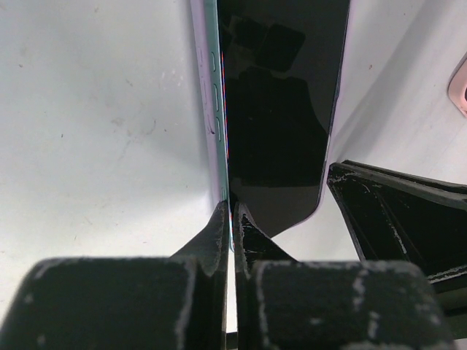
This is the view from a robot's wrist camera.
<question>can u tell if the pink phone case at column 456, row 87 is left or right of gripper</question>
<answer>Right.</answer>
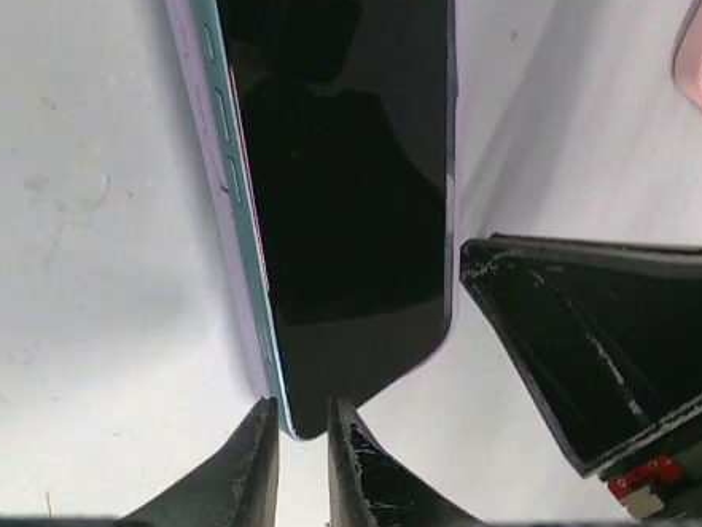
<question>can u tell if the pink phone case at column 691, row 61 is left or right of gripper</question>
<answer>Right.</answer>
